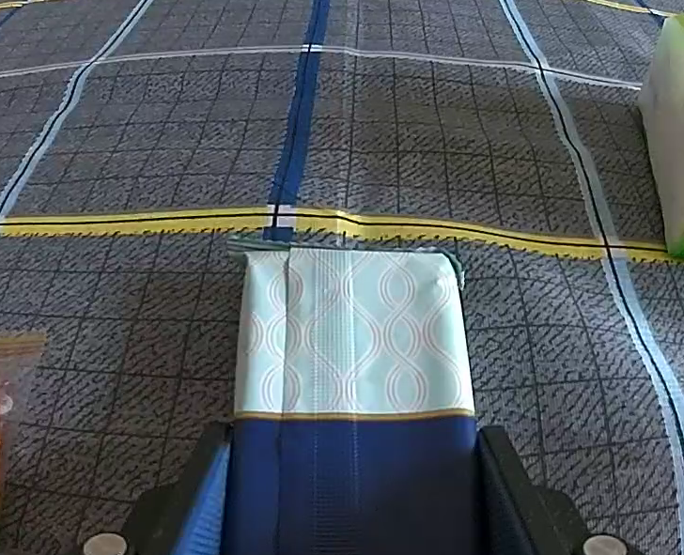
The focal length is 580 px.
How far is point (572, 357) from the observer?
139 millimetres

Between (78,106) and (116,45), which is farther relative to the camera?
(116,45)

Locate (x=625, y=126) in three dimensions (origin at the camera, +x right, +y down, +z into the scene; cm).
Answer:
(11.6, -6.2, 21.1)

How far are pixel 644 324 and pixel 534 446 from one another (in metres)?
0.054

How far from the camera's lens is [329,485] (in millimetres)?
102

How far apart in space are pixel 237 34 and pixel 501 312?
18.9 cm

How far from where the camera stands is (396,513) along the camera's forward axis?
9.8cm

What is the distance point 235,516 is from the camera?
98 mm

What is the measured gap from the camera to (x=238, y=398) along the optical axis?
115 mm

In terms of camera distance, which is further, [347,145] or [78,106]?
[78,106]

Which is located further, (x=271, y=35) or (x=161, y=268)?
(x=271, y=35)

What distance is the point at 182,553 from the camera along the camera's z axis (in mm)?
75

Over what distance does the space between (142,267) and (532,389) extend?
0.367 feet

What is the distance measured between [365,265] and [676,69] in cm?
13.2

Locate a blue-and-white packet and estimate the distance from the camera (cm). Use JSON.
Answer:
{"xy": [354, 482], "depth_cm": 10.2}

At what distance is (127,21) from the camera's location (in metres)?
0.277

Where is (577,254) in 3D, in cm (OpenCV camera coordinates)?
(7.1, -0.7, 16.4)

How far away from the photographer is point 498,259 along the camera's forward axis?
162mm
